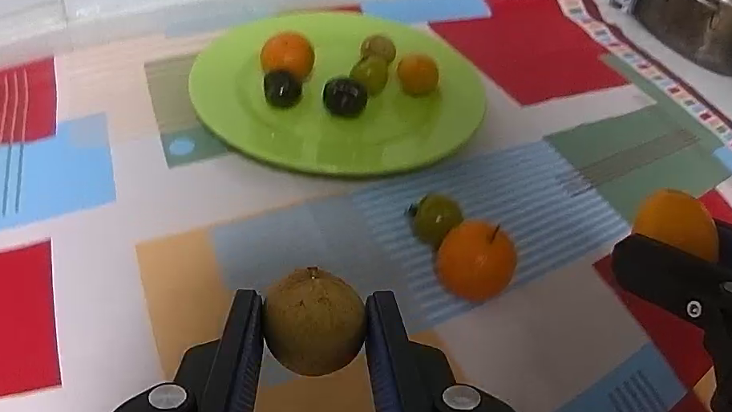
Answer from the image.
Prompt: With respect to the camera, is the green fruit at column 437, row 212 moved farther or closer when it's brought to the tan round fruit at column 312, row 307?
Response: closer

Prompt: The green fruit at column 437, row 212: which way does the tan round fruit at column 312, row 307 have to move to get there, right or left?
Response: right

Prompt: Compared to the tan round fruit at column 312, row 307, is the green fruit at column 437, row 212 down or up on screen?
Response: up

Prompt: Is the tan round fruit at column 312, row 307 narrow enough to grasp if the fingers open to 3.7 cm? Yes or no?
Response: yes

